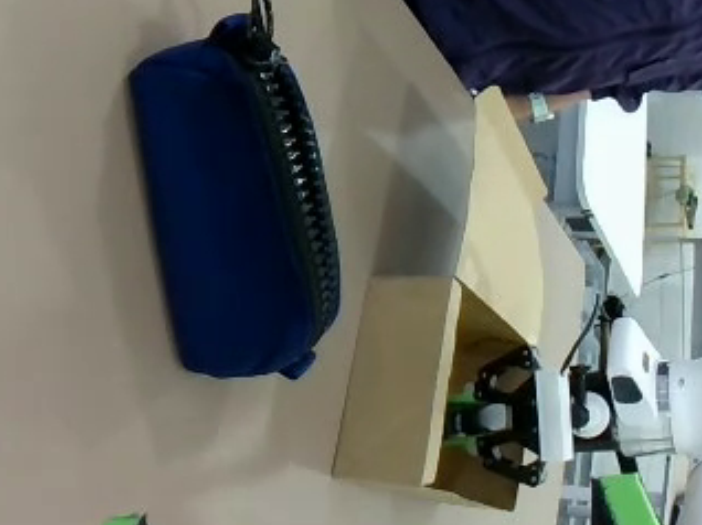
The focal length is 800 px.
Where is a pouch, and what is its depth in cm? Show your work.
Location: (235, 204)
Edges: (207, 37), (270, 373)
Apparent size = √((270 - 207)² + (373 - 37)²) = 342 px
Physical size ≈ 20.5 cm
Depth = focal length × physical size / apparent size = 800 × 20.5 / 342 = 48.0 cm
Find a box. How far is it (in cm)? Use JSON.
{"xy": [418, 387], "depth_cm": 65.7}
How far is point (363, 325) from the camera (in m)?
0.703
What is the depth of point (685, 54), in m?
0.838
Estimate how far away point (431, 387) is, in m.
0.651
